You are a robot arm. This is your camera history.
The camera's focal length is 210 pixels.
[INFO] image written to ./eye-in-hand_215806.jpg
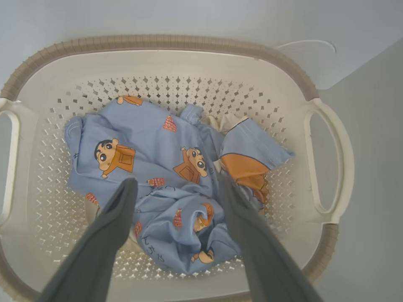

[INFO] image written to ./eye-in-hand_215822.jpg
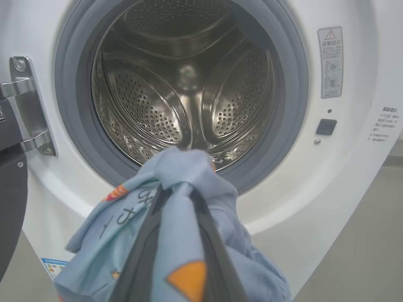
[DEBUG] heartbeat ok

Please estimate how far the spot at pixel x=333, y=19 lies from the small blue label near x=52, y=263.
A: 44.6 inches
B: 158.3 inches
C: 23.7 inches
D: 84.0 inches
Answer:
C
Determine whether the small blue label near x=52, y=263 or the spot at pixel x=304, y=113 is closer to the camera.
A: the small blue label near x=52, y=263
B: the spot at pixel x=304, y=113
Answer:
B
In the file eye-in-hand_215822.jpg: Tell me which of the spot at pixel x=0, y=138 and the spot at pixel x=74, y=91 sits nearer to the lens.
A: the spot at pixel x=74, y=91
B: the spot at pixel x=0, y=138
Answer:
B
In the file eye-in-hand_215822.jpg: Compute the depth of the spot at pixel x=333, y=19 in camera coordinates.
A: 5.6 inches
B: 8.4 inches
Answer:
B
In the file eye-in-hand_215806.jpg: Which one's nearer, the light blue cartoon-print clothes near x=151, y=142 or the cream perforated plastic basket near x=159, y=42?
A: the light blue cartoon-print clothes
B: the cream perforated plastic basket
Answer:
B
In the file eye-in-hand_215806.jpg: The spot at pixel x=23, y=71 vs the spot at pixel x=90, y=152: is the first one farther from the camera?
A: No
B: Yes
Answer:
A
